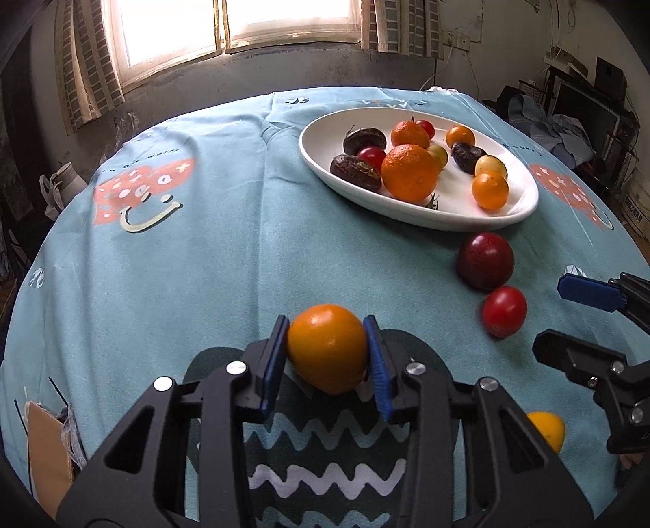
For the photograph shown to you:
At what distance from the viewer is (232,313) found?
139 mm

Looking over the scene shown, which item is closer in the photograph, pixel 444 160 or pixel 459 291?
pixel 459 291

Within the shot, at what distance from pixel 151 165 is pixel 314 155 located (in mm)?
238

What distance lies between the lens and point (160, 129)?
0.428m

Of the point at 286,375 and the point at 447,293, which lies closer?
the point at 286,375

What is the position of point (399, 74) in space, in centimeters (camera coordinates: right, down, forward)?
(33.3, -81.7, 85.7)

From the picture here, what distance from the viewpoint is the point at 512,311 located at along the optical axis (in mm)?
110

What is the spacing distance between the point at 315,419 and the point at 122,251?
20.1 centimetres

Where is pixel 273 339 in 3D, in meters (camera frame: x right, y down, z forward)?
(-0.021, 0.034, 0.098)

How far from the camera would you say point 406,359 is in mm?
85

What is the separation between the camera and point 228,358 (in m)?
0.121

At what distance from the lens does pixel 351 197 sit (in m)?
0.178

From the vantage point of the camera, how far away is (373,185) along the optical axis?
18.5 cm

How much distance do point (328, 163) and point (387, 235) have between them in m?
0.100

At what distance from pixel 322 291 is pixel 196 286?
0.276 feet

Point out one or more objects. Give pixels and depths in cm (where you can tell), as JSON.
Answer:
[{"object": "dark red plum", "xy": [484, 260], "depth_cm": 13.0}, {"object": "wide white plate", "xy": [524, 203]}, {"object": "orange fruit", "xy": [327, 349], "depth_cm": 9.5}, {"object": "smaller red tomato", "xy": [503, 311], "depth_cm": 11.2}, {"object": "round worktop", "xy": [227, 260], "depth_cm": 16.5}]

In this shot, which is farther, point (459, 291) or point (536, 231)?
point (536, 231)

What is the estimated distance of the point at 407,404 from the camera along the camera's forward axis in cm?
6.5
